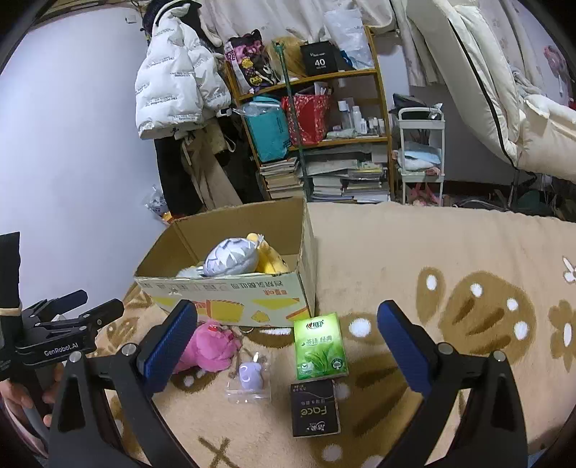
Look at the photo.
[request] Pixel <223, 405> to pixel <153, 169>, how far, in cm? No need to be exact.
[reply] I get 132 cm.
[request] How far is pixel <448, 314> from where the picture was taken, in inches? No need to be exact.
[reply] Roughly 9 in.
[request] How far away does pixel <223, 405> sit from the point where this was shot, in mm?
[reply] I'd say 211 mm.
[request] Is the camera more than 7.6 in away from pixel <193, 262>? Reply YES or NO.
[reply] YES
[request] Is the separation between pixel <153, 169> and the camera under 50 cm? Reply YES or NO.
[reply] NO
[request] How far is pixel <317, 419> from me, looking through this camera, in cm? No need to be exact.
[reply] Roughly 16 cm from the viewpoint.
